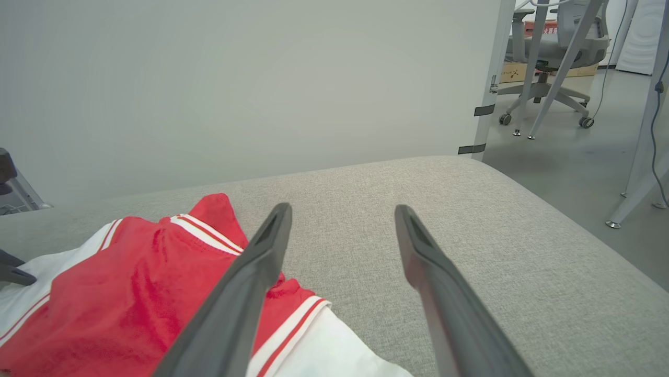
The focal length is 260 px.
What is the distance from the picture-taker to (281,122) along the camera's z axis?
1.894 feet

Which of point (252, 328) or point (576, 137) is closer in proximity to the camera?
point (252, 328)

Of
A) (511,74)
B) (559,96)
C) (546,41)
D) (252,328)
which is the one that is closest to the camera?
(252,328)

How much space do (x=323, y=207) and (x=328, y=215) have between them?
0.019 metres

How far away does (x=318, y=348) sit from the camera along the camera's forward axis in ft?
0.524

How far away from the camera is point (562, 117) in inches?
63.08

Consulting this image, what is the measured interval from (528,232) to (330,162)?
439 mm

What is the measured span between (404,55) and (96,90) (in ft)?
2.153

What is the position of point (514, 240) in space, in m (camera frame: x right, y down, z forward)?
(0.187, 0.055, 0.259)

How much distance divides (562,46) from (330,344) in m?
1.744

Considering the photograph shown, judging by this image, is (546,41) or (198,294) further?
(546,41)

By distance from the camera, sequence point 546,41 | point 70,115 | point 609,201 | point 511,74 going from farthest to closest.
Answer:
point 511,74
point 546,41
point 609,201
point 70,115

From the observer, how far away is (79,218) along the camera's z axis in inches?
14.16

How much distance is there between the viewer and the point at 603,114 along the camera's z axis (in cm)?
159.2

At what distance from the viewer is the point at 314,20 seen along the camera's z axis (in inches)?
18.66

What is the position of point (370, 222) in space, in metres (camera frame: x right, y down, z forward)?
(0.044, 0.040, 0.296)

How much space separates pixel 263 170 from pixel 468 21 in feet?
1.776

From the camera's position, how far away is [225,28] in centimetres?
47.7

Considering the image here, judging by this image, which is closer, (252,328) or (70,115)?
(252,328)

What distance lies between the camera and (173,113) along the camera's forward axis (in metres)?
0.562

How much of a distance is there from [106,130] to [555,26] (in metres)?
1.946

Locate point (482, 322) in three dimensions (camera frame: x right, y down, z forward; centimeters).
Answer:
(3.6, 3.2, 6.0)

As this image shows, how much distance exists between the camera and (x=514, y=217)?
29.4 cm
